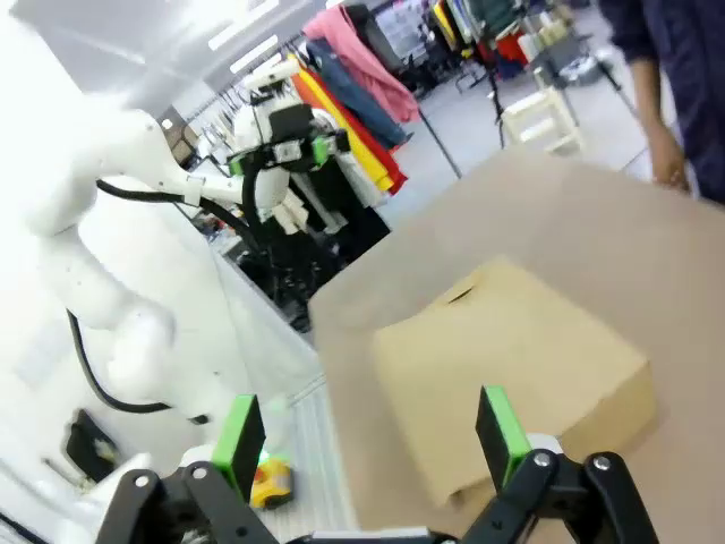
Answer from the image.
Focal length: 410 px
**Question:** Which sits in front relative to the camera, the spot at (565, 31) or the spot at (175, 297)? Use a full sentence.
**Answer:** For the spot at (565, 31) versus the spot at (175, 297), closer to the camera is the spot at (175, 297).

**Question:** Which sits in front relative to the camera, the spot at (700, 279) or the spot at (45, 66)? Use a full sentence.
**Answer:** For the spot at (700, 279) versus the spot at (45, 66), closer to the camera is the spot at (700, 279).

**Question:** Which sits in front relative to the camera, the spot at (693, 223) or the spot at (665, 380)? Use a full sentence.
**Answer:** For the spot at (693, 223) versus the spot at (665, 380), closer to the camera is the spot at (665, 380).

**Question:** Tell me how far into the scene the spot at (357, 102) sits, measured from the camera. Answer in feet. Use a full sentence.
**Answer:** From the lens, the spot at (357, 102) is about 5.7 ft away.

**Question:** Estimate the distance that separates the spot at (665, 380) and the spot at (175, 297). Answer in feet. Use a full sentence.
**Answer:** The distance from the spot at (665, 380) to the spot at (175, 297) is 6.0 ft.

